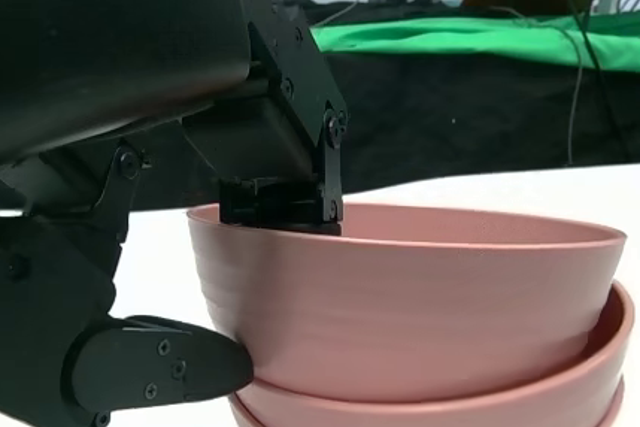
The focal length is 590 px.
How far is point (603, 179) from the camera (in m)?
0.52
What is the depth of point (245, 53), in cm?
9.2
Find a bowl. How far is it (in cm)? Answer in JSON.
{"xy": [427, 303], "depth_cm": 12.0}
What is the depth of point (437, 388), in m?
0.13
